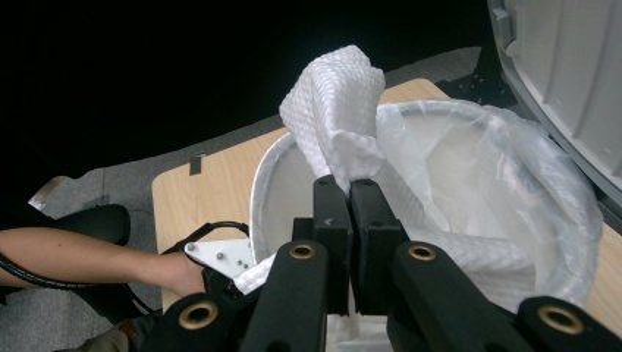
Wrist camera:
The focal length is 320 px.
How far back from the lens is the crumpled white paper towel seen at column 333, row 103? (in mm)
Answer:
roughly 119 mm
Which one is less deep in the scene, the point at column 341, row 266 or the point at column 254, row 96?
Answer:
the point at column 341, row 266
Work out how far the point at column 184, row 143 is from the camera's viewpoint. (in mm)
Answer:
roughly 1360 mm
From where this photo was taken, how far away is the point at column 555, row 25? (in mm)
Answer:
roughly 179 mm
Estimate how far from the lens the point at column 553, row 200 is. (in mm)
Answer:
roughly 200 mm
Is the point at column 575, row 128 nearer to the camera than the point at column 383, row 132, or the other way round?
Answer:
the point at column 575, row 128
